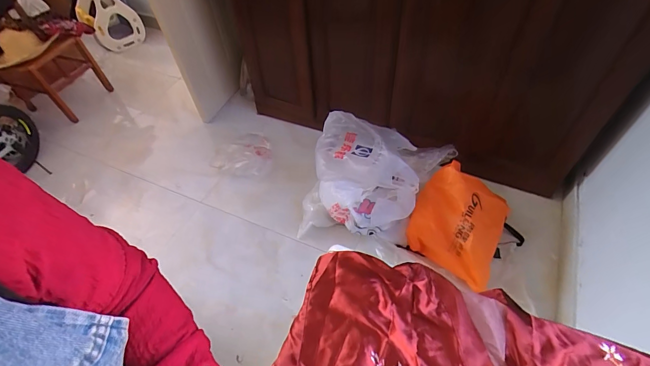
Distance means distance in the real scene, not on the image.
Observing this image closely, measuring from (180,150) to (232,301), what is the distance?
92.0 cm

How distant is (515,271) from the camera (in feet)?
4.607

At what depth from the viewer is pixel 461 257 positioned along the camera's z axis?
1295mm

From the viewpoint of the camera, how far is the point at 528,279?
4.473 feet

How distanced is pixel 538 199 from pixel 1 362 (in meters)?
1.808

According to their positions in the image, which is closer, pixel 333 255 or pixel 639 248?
pixel 333 255

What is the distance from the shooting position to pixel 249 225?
1.480m

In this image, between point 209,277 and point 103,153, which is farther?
point 103,153

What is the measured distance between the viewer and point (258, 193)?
1.641 m

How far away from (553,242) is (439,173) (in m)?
0.560

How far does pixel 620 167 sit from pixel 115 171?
2.234 meters

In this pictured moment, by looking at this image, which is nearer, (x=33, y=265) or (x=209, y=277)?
(x=33, y=265)

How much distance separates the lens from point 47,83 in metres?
1.709

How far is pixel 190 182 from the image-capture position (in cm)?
166.9

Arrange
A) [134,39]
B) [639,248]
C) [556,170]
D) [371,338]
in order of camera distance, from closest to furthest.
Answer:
[371,338], [639,248], [556,170], [134,39]

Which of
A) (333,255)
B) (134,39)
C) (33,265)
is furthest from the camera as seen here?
(134,39)

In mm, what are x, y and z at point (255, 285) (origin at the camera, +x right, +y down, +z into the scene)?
(-279, 411, 1369)

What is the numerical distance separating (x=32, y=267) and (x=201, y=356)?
202 mm

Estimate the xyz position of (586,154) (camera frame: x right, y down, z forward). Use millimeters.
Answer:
(1063, -117, 1392)

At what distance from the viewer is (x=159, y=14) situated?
1347mm

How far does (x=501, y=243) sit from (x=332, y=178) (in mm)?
748

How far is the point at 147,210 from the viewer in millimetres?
1581

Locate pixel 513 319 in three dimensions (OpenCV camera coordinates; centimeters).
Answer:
(25.4, 18.4, 46.1)
